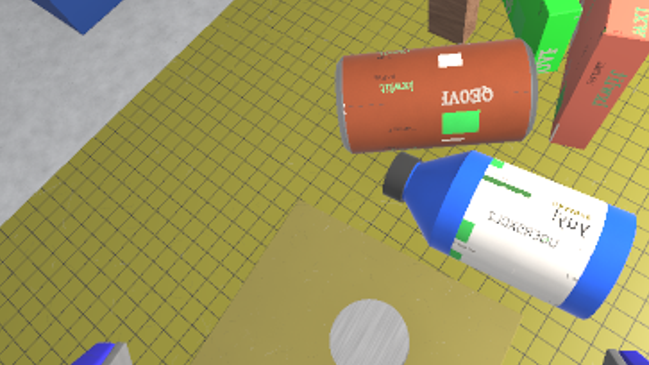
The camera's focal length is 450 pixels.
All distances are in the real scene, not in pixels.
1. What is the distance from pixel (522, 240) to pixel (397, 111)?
~10.6 cm
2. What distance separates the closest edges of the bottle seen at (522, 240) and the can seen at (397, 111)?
~0.7 cm
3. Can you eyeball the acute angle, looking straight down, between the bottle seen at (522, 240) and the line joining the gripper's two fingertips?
~28°
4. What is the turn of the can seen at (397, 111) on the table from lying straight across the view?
~1°
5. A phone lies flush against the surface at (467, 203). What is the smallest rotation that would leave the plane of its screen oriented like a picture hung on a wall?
~70°
